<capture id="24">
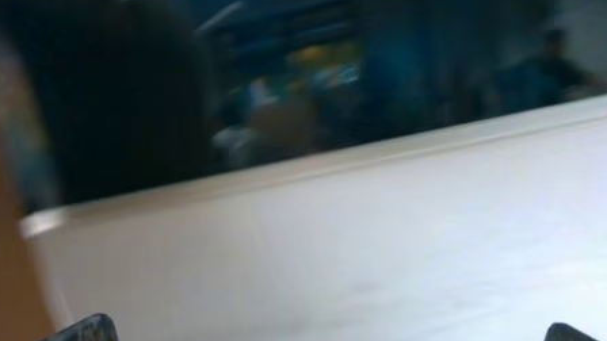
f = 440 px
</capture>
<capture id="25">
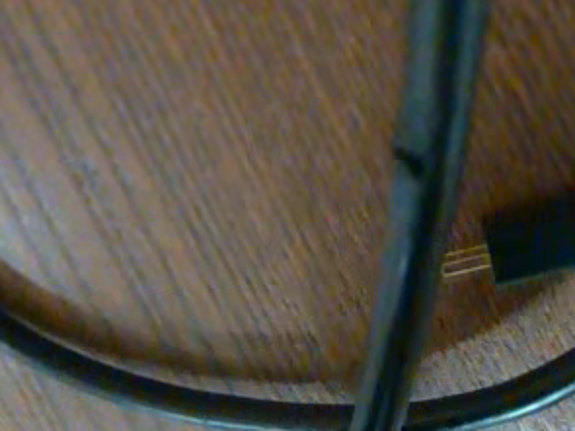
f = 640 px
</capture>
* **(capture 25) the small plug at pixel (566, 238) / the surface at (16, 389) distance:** 10.2 centimeters
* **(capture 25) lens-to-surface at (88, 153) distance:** 10.6 centimeters
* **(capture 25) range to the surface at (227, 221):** 10.2 centimeters
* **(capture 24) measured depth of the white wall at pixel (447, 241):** 65.4 centimeters
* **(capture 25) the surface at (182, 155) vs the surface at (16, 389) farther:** the surface at (16, 389)
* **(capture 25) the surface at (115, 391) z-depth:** 11.4 centimeters
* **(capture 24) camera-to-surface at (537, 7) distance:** 62.8 centimeters
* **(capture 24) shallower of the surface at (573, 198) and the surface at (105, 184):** the surface at (573, 198)
